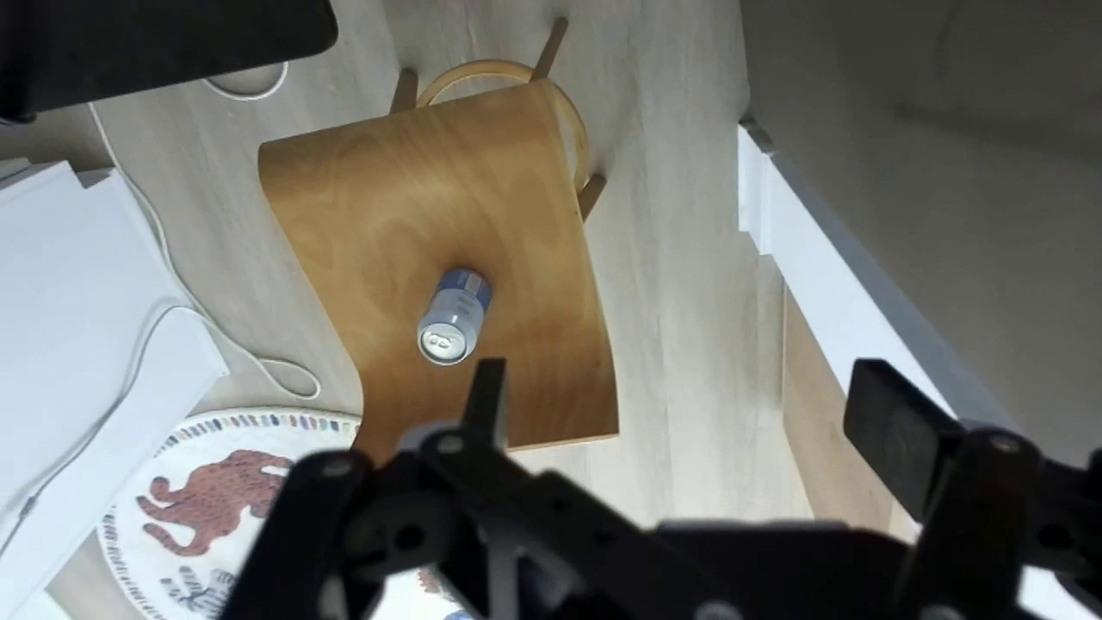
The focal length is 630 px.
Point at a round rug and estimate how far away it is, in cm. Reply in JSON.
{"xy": [177, 530], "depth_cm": 170.8}
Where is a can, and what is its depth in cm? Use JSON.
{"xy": [449, 328], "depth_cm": 70.7}
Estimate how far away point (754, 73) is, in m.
1.132
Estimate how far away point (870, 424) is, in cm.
14.7
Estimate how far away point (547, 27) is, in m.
1.247
